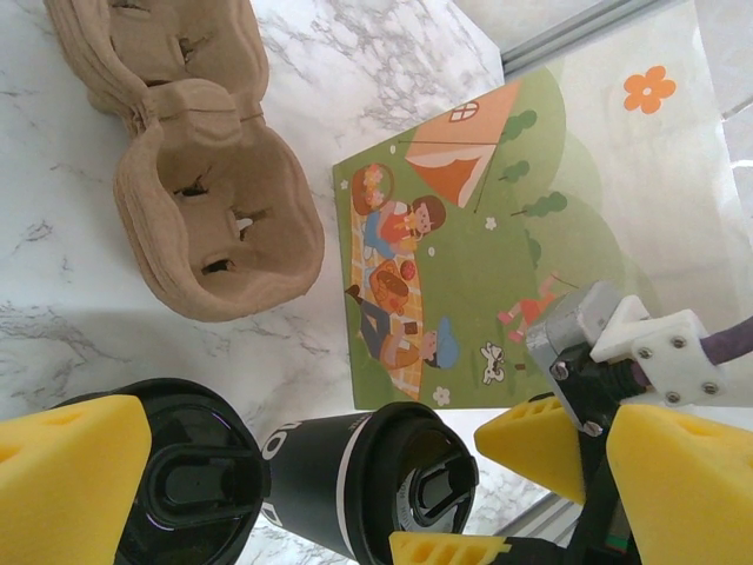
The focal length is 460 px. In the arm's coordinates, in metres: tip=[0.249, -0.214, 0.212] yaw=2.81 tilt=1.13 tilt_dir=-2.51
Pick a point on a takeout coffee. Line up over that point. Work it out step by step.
Takeout coffee: at (353, 477)
Going straight down, the gripper lands at: (57, 423)
Gap right in the picture ≈ 0.095 m
Gap up in the picture ≈ -0.022 m
Picture right, in the arm's axes = (cos(yaw), sin(yaw)) = (cos(2.81), sin(2.81)) = (-0.946, 0.326)
Picture up, in the arm's axes = (-sin(yaw), cos(yaw)) = (-0.326, -0.946)
Move = gap right × picture right + gap up × picture up = 0.095 × (-0.946, 0.326) + (-0.022) × (-0.326, -0.946) = (-0.083, 0.052) m
Target = tip + move = (0.249, -0.214) + (-0.083, 0.052) = (0.166, -0.162) m
Length of the move = √((-0.083)² + 0.052²) = 0.098 m
Lined up already (within 0.02 m)? 0.098 ≥ 0.02, so no
